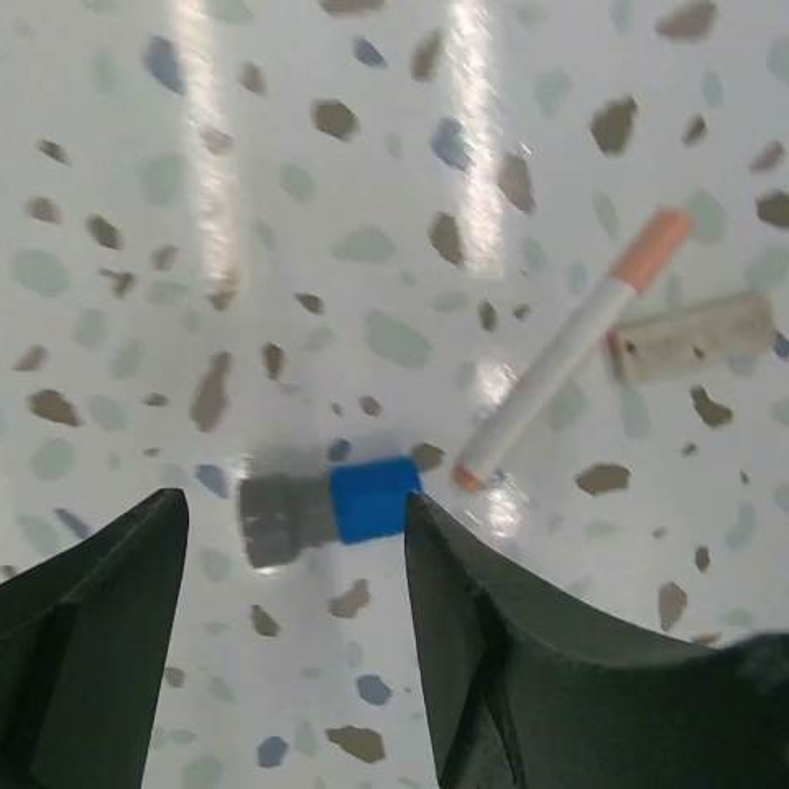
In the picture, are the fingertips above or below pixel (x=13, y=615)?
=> above
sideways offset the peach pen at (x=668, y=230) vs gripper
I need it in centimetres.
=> right: 12.6
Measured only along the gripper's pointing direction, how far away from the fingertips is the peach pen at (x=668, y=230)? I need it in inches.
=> 4.3
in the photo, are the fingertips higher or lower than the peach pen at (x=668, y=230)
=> lower
